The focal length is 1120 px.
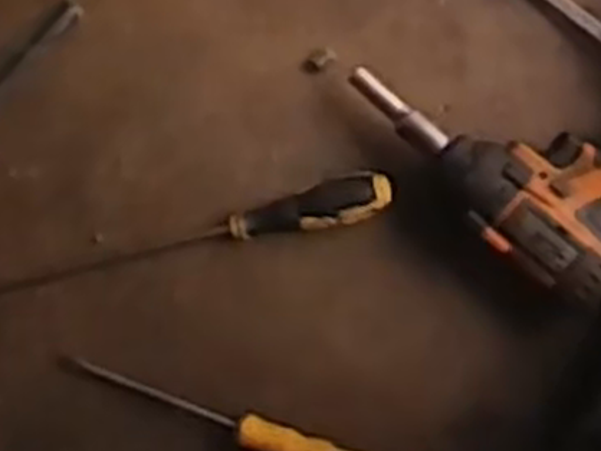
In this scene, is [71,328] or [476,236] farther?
[71,328]

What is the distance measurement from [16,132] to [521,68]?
0.366 meters

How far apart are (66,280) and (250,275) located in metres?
0.139

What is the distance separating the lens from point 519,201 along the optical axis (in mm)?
714

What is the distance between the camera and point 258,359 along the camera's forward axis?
801 millimetres

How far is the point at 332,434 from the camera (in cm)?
80.3

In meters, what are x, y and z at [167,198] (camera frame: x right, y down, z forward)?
(-0.096, -0.019, 0.802)

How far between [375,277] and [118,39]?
0.826ft

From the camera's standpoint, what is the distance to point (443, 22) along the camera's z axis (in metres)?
0.764

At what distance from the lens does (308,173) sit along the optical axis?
31.06 inches

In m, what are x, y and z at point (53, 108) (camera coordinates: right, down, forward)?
(-0.180, -0.086, 0.805)

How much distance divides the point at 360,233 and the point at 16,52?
26.2 cm

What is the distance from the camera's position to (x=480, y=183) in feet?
2.361

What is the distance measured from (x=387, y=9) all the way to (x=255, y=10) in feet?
0.303

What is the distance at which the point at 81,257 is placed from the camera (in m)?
0.815

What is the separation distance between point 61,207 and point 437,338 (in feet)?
0.938

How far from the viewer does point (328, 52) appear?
2.542ft

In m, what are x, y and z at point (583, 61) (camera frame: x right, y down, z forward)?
(0.191, -0.111, 0.762)

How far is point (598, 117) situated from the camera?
77.0cm
